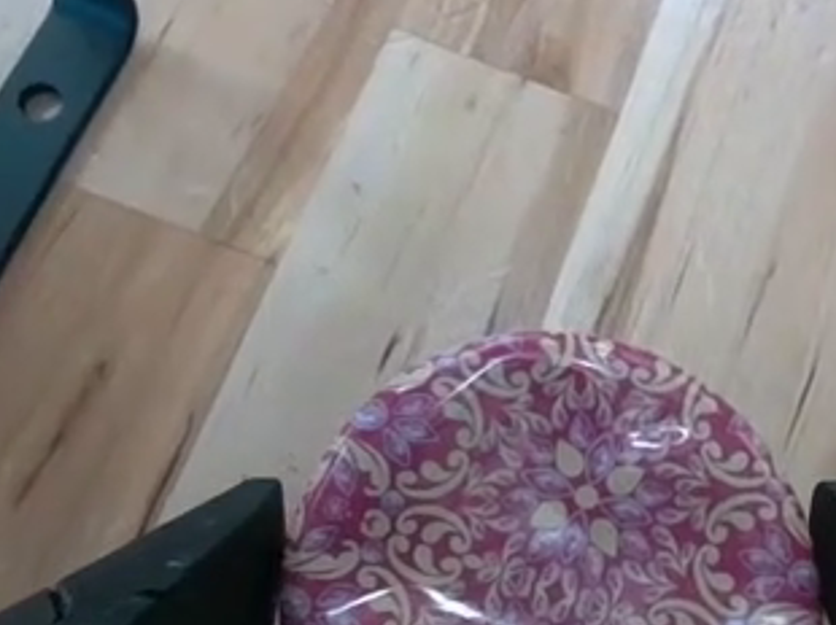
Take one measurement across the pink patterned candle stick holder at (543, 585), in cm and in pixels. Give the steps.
Actual span ≈ 5.7 cm
Opposite edges: (281, 596), (818, 596)
Span in pixels = 818 − 281 = 537 px
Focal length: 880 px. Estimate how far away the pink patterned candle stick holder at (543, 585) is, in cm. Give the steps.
Distance from the camera = focal length × actual span ÷ span in pixels = 880 × 5.7 ÷ 537 = 9.3 cm
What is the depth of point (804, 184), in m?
0.147
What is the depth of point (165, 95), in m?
0.142
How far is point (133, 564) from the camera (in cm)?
8.1
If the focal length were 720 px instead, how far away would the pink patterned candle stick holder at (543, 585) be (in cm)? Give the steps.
Distance from the camera = focal length × actual span ÷ span in pixels = 720 × 5.7 ÷ 537 = 7.6 cm
